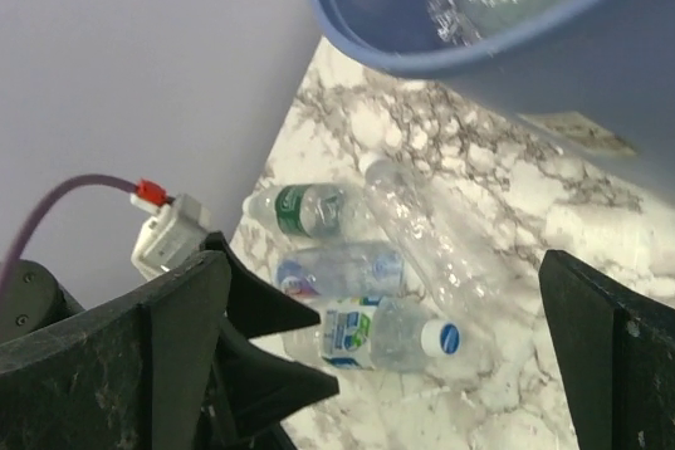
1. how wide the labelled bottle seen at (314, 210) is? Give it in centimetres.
It's about 5.8 cm across.
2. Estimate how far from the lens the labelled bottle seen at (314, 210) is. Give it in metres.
0.585 m, roughly.
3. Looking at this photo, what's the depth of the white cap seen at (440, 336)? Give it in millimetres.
Somewhere near 439 mm.
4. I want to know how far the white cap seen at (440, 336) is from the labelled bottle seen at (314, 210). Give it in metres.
They're about 0.215 m apart.
